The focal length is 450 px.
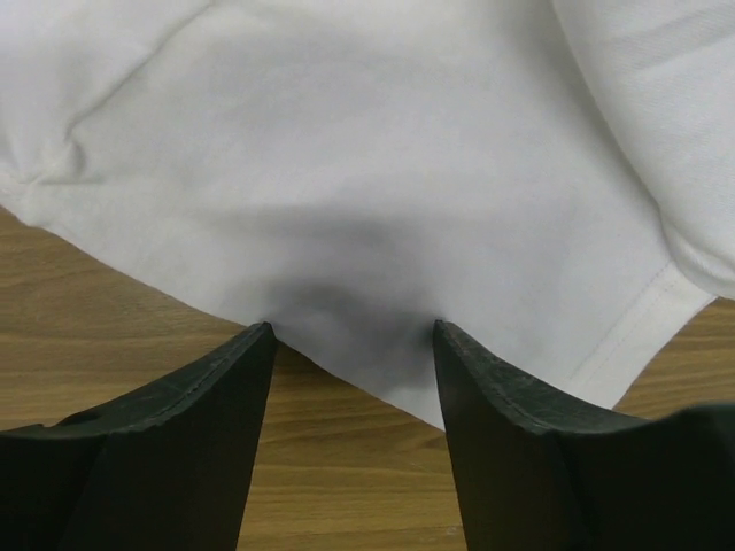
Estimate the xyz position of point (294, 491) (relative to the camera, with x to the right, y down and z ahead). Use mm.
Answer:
(-30, 83, 177)

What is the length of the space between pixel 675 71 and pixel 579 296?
68mm

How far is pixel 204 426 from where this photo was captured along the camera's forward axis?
88 mm

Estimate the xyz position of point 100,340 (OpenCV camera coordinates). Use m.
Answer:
(-0.092, 0.020, 0.152)

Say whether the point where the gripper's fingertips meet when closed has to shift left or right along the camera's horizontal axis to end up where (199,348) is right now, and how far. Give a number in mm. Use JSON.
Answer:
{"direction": "left", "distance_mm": 53}

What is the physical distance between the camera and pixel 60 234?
137 mm

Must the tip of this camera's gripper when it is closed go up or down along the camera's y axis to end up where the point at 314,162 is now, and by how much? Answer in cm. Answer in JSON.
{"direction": "up", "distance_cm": 5.1}

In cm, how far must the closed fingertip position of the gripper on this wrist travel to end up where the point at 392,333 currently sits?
1.3

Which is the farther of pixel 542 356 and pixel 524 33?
pixel 542 356

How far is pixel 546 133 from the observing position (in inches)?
5.03

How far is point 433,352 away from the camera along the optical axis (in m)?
0.155

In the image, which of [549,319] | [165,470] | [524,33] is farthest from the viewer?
[549,319]

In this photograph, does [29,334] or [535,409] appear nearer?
[535,409]

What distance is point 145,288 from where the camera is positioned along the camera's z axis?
0.145 meters

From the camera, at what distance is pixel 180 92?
0.123 meters

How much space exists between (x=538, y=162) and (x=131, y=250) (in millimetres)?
126

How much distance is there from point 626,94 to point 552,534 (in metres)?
0.111

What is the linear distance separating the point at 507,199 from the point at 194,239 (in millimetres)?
96

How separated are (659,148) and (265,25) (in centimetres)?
11.4

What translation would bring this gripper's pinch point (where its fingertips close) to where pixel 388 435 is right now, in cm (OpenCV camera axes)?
(1.3, 4.1, 1.8)

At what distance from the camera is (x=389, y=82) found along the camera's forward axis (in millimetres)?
122

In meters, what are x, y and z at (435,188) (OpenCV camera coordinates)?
(0.019, -0.027, 0.133)

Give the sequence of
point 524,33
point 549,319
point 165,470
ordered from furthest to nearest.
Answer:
point 549,319
point 524,33
point 165,470

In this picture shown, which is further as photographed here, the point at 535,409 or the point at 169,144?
the point at 169,144

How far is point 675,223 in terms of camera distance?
0.136m

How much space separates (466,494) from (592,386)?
0.083m

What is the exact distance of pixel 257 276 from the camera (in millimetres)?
143
